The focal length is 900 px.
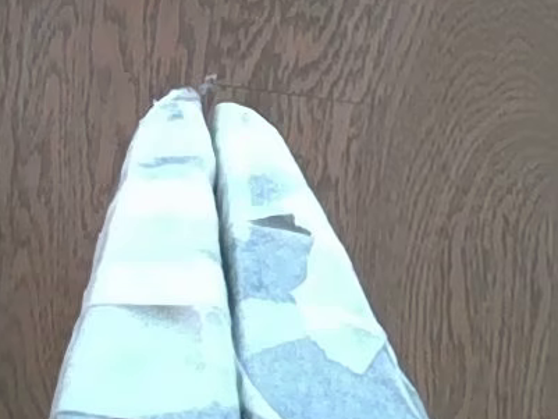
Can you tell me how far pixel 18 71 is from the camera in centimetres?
64.3

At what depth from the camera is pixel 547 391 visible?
2.321 ft

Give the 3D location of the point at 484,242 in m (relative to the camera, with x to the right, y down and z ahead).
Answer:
(0.149, 0.024, 0.707)

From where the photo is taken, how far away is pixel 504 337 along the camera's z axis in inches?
27.70

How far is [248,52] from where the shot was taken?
26.86 inches

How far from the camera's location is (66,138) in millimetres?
645

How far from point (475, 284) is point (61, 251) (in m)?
0.307

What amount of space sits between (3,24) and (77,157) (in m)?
0.116

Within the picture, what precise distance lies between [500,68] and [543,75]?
34 millimetres

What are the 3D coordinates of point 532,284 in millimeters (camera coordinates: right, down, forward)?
(184, 55, 713)

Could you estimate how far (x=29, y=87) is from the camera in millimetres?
644

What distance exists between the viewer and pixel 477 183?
71.1cm

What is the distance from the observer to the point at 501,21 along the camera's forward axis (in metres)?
0.728

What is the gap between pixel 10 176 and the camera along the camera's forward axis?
63.3cm

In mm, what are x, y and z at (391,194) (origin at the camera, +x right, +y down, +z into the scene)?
(80, -12, 694)
